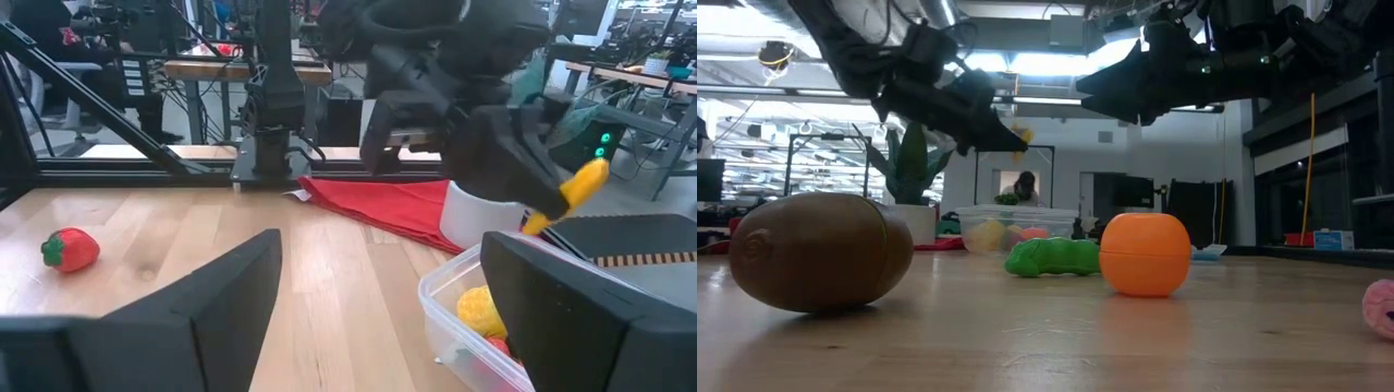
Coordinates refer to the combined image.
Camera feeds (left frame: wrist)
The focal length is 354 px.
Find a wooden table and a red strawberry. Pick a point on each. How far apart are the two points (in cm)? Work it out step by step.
Wooden table: pixel (194, 242), depth ≈ 43.3 cm
Red strawberry: pixel (70, 249), depth ≈ 35.5 cm
Offset across the image ≈ 9.3 cm
Depth offset = 43.3 − 35.5 = 7.8 cm
Distance = √(offset across the image² + depth offset²) = √(9.3² + 7.8²) = 12.1 cm
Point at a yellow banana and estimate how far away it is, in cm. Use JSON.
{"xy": [576, 186], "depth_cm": 20.4}
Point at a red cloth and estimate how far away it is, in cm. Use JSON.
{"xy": [380, 207], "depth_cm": 52.8}
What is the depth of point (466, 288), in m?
0.34
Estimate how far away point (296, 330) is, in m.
0.33
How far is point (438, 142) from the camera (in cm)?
24.8
